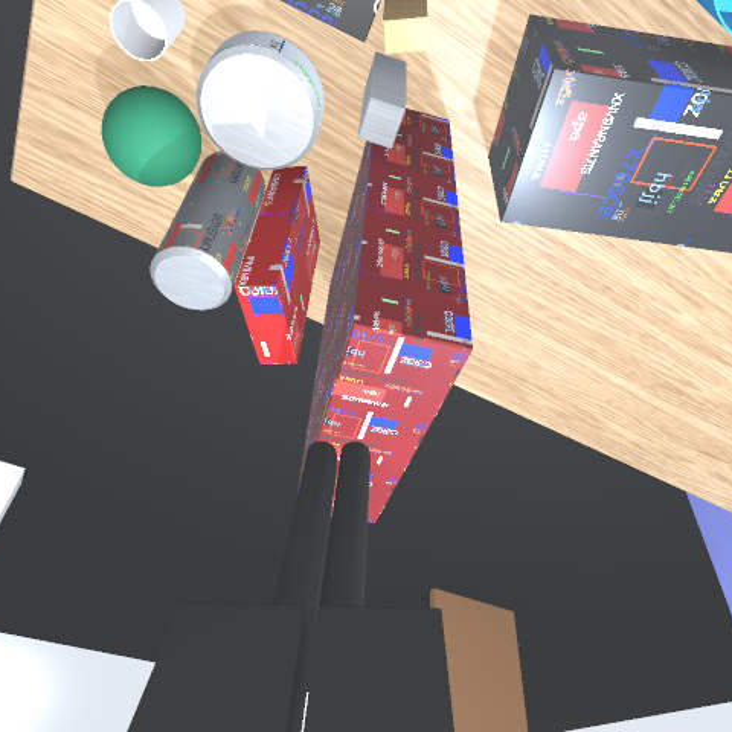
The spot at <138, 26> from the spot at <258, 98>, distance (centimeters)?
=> 9.2
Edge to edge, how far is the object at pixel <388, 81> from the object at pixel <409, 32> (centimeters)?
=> 1.7
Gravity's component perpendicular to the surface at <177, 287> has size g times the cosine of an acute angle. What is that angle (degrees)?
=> 0
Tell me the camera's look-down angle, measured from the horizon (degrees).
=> 42
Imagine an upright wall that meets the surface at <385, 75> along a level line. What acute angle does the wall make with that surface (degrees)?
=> 0
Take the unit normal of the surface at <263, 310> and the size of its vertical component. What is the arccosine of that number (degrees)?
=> 0
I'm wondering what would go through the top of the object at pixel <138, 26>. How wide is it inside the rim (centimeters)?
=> 3.2
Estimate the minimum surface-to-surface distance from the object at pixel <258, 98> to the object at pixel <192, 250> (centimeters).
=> 0.8
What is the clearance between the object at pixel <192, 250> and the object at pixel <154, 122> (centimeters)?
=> 0.5
